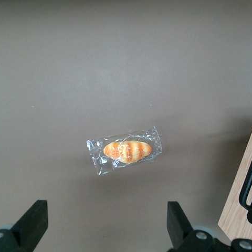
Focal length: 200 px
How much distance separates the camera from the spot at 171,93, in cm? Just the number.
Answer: 57.7
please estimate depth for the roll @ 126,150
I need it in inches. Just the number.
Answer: 21.5
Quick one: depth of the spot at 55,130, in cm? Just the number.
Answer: 56.7
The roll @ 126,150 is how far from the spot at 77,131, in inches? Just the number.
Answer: 6.0
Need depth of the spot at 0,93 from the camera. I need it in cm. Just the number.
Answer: 55.2
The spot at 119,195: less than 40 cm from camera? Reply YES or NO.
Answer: NO.
